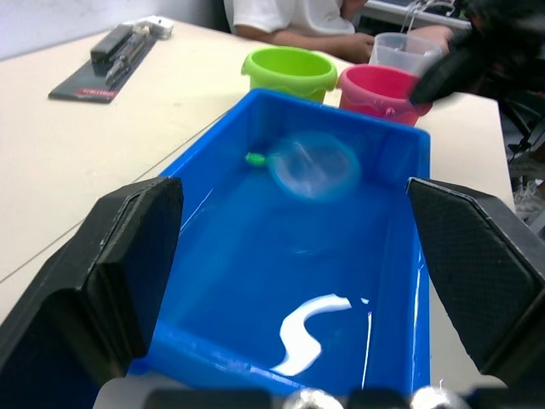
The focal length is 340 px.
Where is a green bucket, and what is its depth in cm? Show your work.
Position in the image: (305, 83)
Edge pixels: (245, 62), (336, 80)
Size in the image = √((336 − 245)² + (80 − 62)²) = 93 px
Real size ≈ 11.0 cm
Distance = focal length × real size / size in the image = 340 × 11.0 / 93 = 40.2 cm
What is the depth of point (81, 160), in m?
0.375
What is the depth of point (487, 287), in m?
0.064
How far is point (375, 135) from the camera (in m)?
0.336
